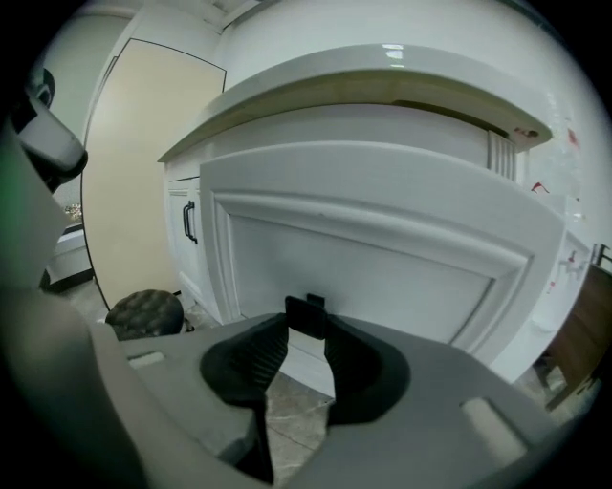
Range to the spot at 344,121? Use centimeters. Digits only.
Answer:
13.8
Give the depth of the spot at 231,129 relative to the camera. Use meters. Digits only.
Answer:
0.212
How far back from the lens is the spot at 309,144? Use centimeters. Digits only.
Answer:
6.6
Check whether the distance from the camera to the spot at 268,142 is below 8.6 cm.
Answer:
No
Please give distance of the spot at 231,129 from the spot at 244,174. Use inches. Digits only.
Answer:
9.2
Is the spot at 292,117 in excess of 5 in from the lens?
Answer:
Yes
